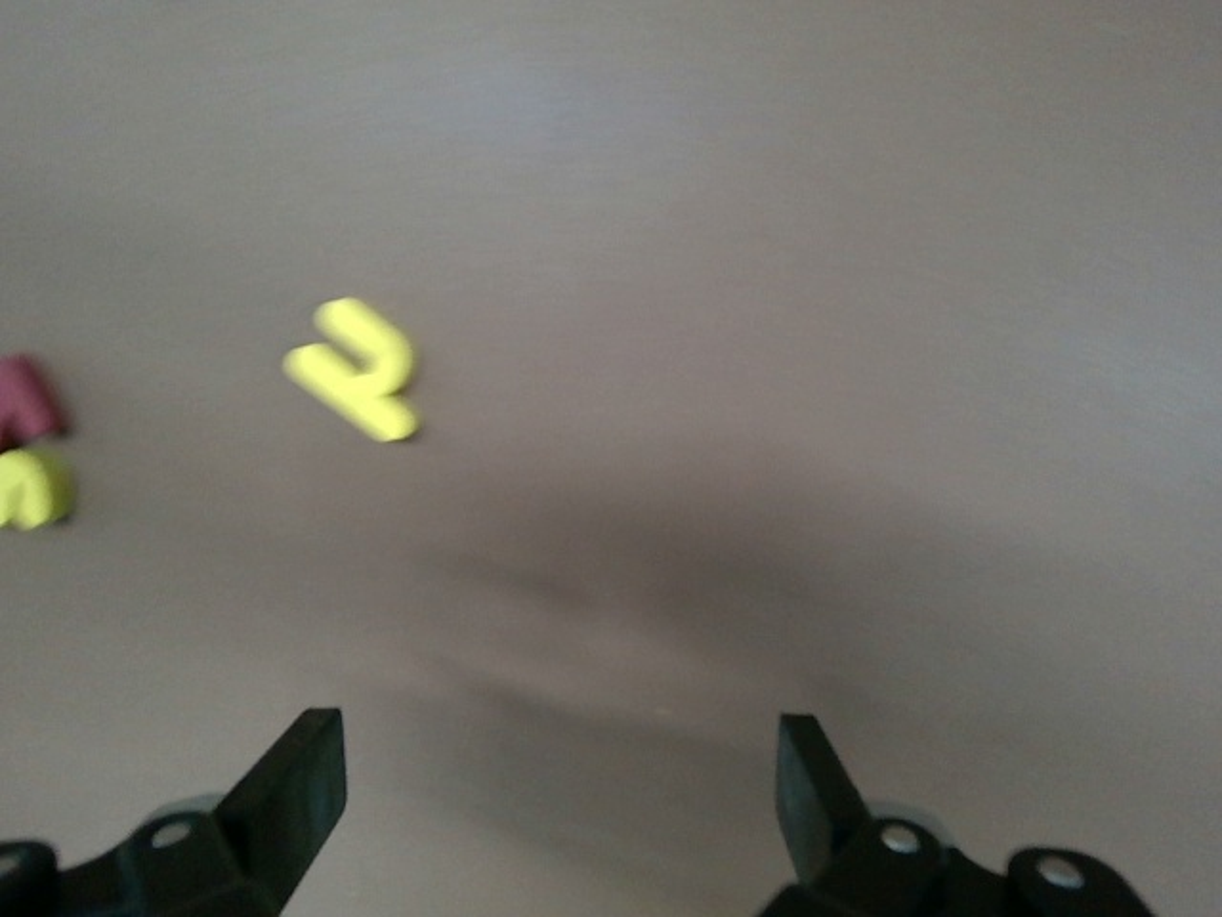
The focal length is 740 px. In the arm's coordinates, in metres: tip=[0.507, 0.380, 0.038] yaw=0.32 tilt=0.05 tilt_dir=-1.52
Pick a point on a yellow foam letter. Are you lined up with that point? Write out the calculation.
Yellow foam letter: pixel (35, 482)
Spot straight below the gripper: (577, 649)
Gap right in the picture ≈ -0.140 m
Gap up in the picture ≈ 0.051 m
Picture right, in the arm's axes = (cos(yaw), sin(yaw)) = (cos(0.32), sin(0.32)) = (0.949, 0.315)
Picture up, in the arm's axes = (-sin(yaw), cos(yaw)) = (-0.315, 0.949)
Move = gap right × picture right + gap up × picture up = -0.140 × (0.949, 0.315) + 0.051 × (-0.315, 0.949) = (-0.149, 0.004) m
New position = tip + move = (0.507, 0.380) + (-0.149, 0.004) = (0.358, 0.384) m
Distance to move = √((-0.149)² + 0.004²) = 0.149 m
Lined up (within 0.02 m)? 0.149 ≥ 0.02, so no
